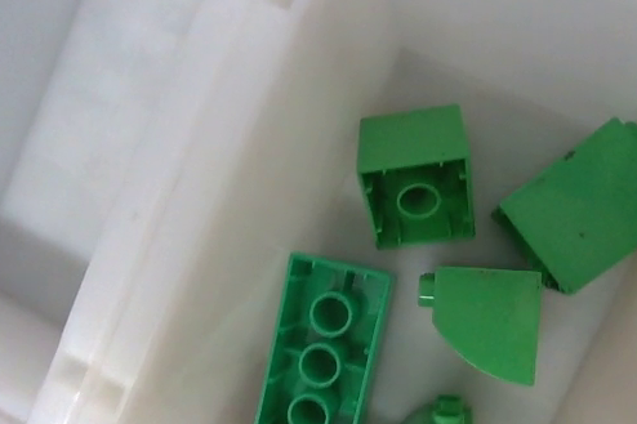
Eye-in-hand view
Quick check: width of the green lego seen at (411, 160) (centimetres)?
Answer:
Roughly 3.1 cm.
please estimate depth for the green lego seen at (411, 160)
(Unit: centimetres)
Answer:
Approximately 14.2 cm.
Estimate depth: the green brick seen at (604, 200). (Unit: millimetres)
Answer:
About 132 mm.
